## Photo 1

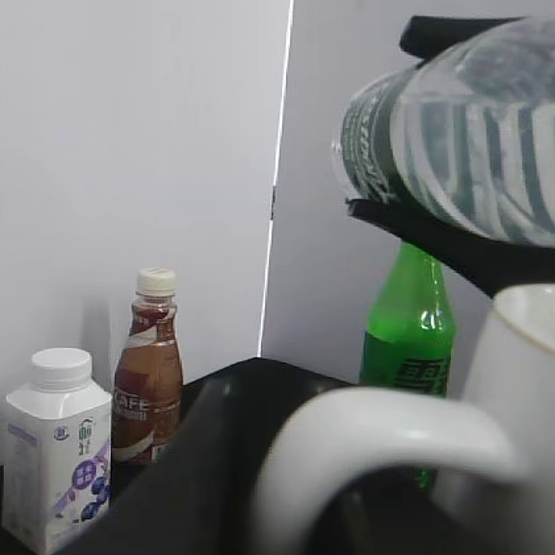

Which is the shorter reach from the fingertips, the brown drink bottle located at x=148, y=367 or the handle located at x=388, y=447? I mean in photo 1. I'd say the handle.
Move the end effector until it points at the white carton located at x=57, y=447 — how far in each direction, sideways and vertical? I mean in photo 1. 5.1 inches to the left and 7.4 inches down, roughly.
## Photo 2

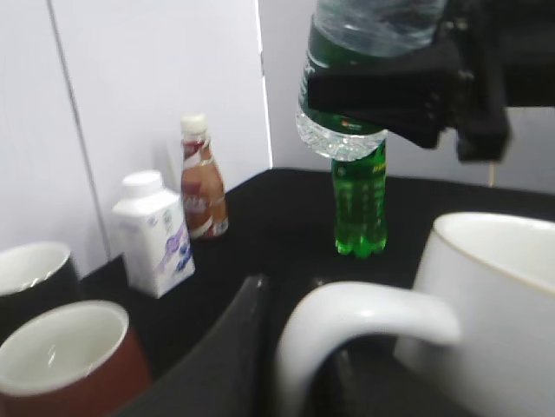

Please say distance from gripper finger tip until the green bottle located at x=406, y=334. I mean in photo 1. I estimate 13.4 inches.
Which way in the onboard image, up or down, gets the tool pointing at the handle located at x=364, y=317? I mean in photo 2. Should be up.
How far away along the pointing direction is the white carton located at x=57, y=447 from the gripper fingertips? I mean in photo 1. About 9.5 inches, forward only.
